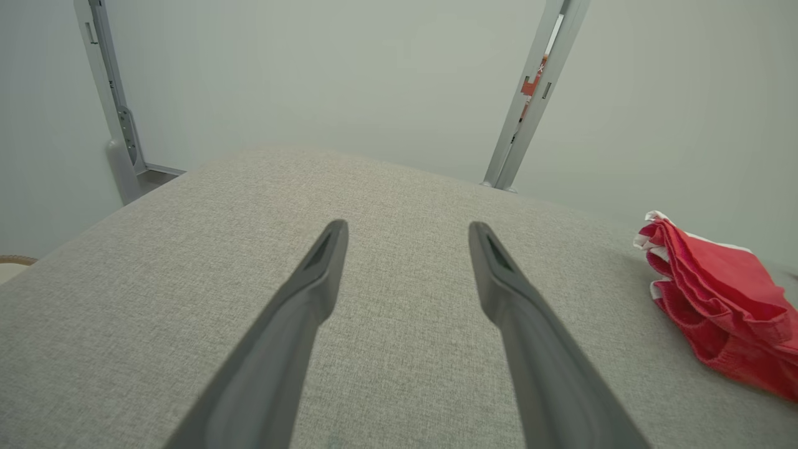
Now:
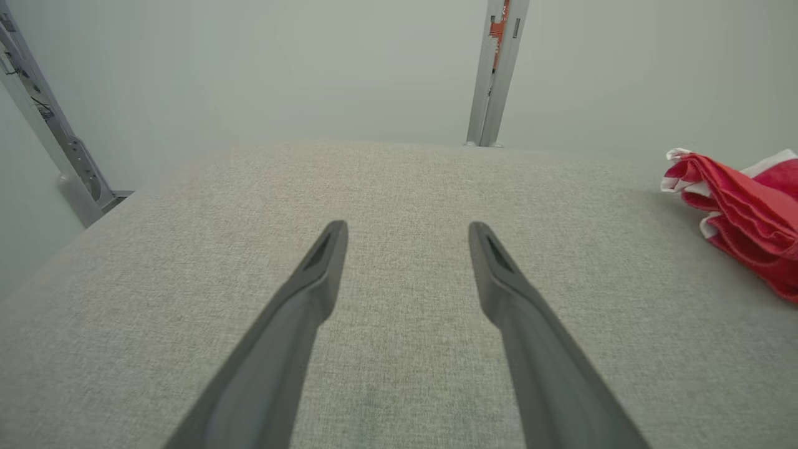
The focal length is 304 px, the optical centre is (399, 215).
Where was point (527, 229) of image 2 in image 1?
[533, 267]
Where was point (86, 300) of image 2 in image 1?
[154, 254]
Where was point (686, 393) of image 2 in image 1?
[646, 422]
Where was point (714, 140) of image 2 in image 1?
[715, 222]
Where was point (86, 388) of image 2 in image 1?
[154, 324]
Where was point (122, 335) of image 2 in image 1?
[186, 288]
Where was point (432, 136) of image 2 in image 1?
[453, 171]
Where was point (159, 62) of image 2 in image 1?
[222, 58]
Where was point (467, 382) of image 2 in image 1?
[469, 378]
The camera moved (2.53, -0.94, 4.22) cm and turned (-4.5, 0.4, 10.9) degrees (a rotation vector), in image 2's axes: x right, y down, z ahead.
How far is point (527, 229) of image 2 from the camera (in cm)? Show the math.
Match in image 1: (533, 267)
Lens distortion: small
With the camera's turn undone = (533, 267) rotated by (4.5, -0.4, -10.9) degrees = (535, 217)
Parallax in y = 217 - 229 = -12 px
Pixels from centre = 217 - 215 = 2 px
Depth = (focal length * move down - pixels from centre * move ahead) / parallax = (304 * (-0.94) - 2 * 4.22) / (-12) = (-285.76 - 8.44) / (-12) = -294.2 / (-12) = 24.5 cm
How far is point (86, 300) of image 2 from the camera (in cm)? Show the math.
Match in image 1: (154, 254)
Lens distortion: too large to triangulate
Depth ~ 19.9 cm
